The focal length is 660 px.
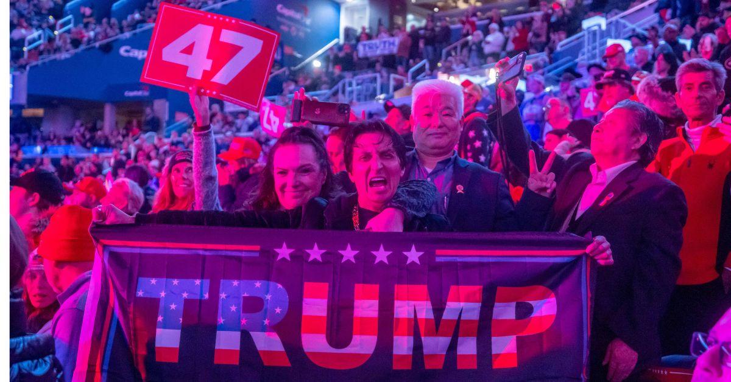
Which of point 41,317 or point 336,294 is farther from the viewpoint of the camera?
point 41,317

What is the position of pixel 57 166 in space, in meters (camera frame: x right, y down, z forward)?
(-9.90, -0.77, 21.11)

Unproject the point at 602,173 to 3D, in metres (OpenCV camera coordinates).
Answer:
(1.13, -0.09, 3.12)

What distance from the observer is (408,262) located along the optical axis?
2549 millimetres

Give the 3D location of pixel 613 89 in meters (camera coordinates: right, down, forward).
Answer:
(1.88, -0.77, 4.97)

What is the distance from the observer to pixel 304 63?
2609 cm

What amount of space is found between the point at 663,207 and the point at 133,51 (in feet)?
86.5

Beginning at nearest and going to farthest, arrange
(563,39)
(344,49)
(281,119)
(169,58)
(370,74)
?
(169,58)
(281,119)
(563,39)
(370,74)
(344,49)

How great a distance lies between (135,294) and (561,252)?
5.43 ft

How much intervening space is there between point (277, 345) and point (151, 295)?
1.72 feet

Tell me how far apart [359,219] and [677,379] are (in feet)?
4.96

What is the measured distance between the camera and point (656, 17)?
13.6 m

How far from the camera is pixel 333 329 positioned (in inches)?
98.4

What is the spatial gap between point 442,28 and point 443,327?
17.5 metres

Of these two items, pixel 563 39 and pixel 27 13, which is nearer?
pixel 563 39

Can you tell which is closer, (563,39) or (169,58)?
(169,58)

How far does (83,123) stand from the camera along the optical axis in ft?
96.6

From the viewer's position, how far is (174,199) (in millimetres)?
4340

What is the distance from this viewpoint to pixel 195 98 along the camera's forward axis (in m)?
3.57

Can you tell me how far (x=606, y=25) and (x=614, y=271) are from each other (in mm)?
12522

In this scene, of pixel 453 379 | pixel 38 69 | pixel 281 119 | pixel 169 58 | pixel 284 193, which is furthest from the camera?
pixel 38 69

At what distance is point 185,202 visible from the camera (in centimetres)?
430

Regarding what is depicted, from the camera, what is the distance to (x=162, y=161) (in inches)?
523
